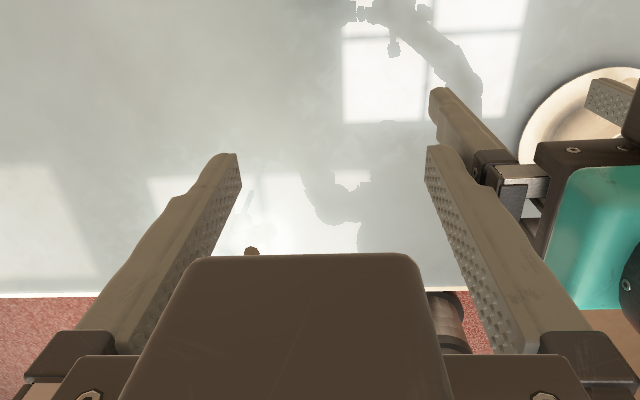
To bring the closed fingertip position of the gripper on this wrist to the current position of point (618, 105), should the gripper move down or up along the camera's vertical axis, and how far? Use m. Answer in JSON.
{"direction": "up", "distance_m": 0.035}

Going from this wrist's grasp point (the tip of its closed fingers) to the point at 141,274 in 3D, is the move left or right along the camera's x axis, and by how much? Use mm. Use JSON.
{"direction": "left", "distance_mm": 51}

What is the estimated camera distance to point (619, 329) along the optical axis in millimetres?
1787

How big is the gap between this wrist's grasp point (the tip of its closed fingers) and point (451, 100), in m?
0.082

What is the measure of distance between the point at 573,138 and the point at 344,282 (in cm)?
50.6

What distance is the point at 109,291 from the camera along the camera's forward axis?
0.094 metres

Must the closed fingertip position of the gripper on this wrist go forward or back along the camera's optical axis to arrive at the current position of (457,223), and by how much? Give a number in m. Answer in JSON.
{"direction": "back", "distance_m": 0.049}

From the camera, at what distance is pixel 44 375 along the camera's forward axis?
0.236ft

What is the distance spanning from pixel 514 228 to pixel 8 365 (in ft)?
9.280

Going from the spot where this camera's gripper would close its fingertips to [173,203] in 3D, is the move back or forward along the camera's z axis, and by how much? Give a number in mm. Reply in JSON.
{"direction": "back", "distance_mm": 38}

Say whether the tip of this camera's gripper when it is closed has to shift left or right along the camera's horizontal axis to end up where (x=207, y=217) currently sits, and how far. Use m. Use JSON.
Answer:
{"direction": "left", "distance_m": 0.042}

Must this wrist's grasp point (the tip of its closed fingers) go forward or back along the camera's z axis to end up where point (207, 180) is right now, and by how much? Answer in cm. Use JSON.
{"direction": "back", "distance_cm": 2.4}

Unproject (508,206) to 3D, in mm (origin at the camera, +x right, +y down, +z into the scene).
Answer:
(63, 2, 127)

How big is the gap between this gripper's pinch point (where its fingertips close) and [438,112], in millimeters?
69

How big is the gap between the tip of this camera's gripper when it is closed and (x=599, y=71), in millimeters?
441

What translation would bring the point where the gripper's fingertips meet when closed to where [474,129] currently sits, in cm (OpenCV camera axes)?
(6.2, -1.6, -0.3)

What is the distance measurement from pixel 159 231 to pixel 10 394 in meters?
3.006

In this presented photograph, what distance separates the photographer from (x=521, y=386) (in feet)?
0.184

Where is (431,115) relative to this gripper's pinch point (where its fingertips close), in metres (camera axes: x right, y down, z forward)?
(0.060, -0.034, 0.054)

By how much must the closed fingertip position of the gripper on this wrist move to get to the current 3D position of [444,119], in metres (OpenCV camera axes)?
(0.056, -0.024, 0.018)
